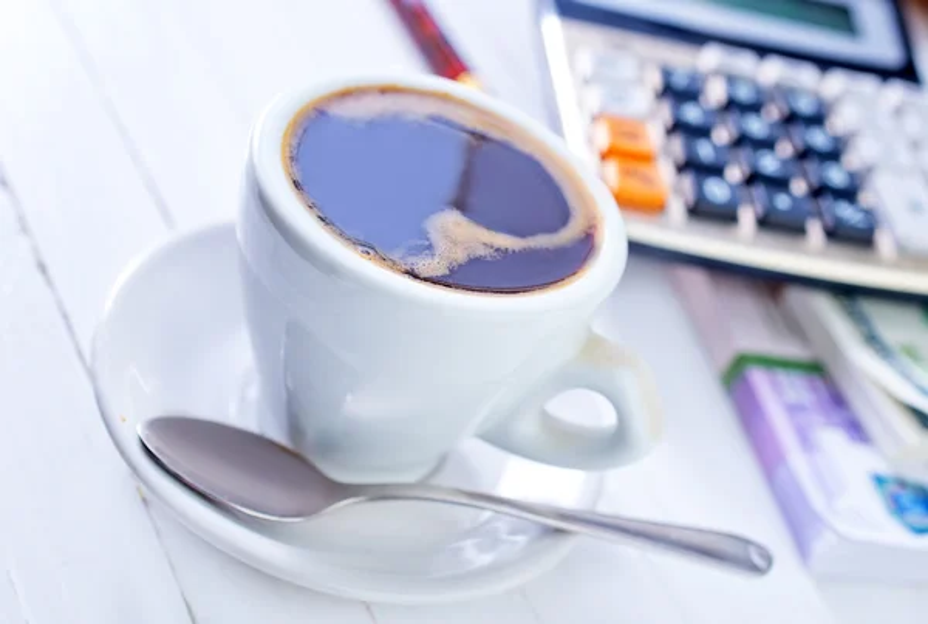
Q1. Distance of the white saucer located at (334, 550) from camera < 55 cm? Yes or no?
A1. Yes

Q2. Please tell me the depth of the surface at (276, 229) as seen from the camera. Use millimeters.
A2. Depth: 287 mm.

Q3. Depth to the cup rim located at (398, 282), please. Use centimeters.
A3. About 28.0 cm.

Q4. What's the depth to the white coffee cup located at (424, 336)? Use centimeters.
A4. About 28.4 cm from the camera.

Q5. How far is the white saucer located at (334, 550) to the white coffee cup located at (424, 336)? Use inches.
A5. 2.1 in or so.

